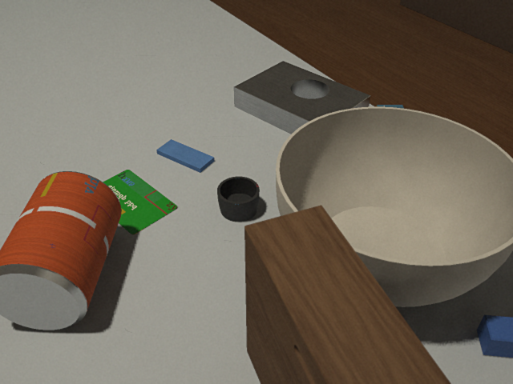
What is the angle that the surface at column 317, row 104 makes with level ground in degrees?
0°
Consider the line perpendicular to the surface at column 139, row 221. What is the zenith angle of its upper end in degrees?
0°
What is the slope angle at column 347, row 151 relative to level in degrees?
71°
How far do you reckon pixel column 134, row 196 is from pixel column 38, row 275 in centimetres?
17.3 cm
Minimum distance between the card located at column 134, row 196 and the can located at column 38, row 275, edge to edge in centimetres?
1.4 cm
